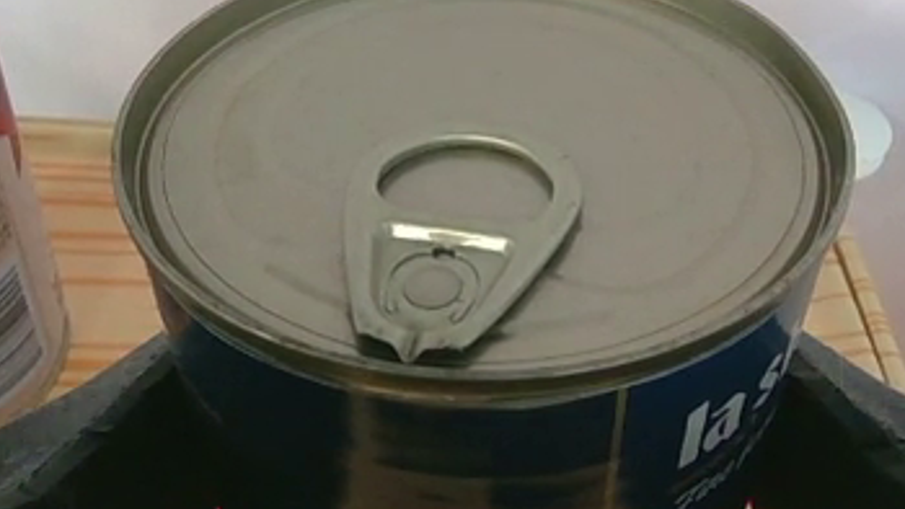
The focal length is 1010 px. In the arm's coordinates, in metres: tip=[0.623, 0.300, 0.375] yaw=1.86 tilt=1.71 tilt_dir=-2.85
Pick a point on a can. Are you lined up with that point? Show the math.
Can: at (482, 210)
Going straight down, the gripper lands at: (486, 335)
Error right in the image ≈ -0.003 m
Error up in the image ≈ -0.030 m, after correcting for the viewing angle (in raw pixels, the point is above the landing spot)
Image right, in the arm's axes = (cos(yaw), sin(yaw)) = (cos(1.86), sin(1.86)) = (-0.285, 0.958)
Image up, in the arm's axes = (-sin(yaw), cos(yaw)) = (-0.958, -0.285)
Move = error right * image right + error up * image up = -0.003 * (-0.285, 0.958) + (-0.030) * (-0.958, -0.285) = (0.030, 0.006) m
Target = tip + move = (0.623, 0.300) + (0.030, 0.006) = (0.653, 0.306) m
Distance to move = sqrt(0.030^2 + 0.006^2) = 0.031 m
Lined up (within 0.02 m)? 0.031 >= 0.02, so no
